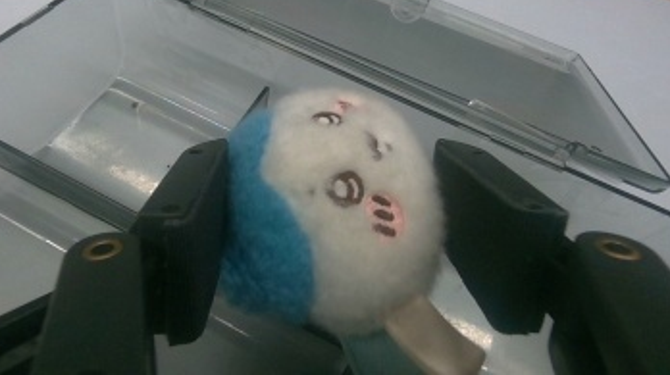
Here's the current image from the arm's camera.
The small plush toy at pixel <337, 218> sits 7.2 centimeters from the camera.
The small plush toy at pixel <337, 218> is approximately 4.2 centimeters in width.
